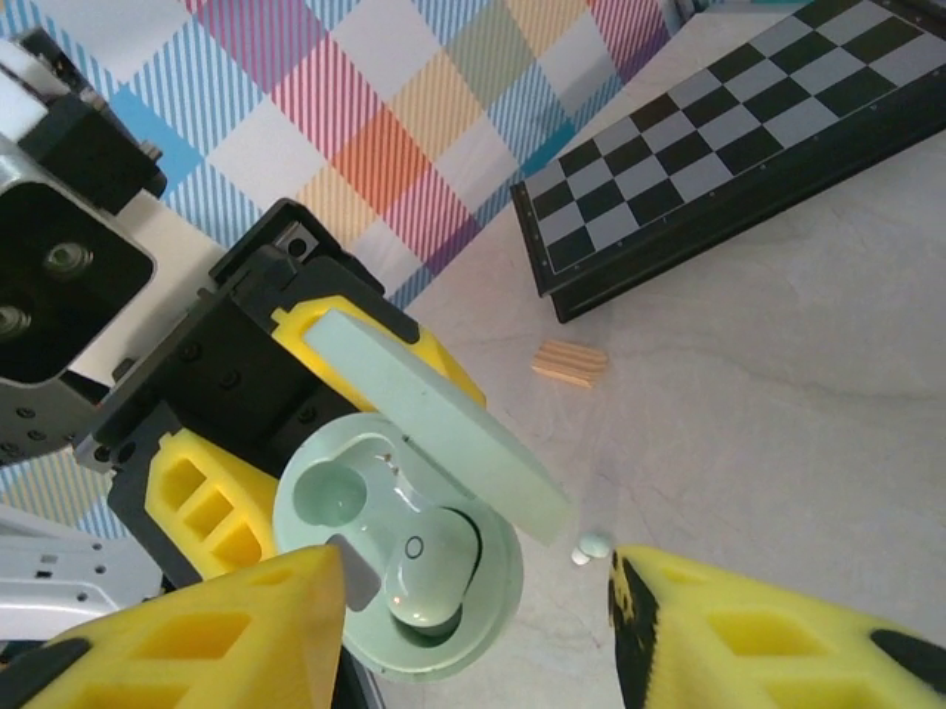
If the camera focused exactly on the earbud at pixel (x=432, y=567), would the wooden block at pixel (x=569, y=362) be blurred because it lies in front of the focus or behind the focus?
A) in front of the focus
B) behind the focus
-> B) behind the focus
In a depth image where larger numbers mean farther from the camera, which would have the larger value, the wooden block at pixel (x=569, y=362) or the earbud at pixel (x=432, y=567)?
A) the earbud
B) the wooden block
-> B) the wooden block
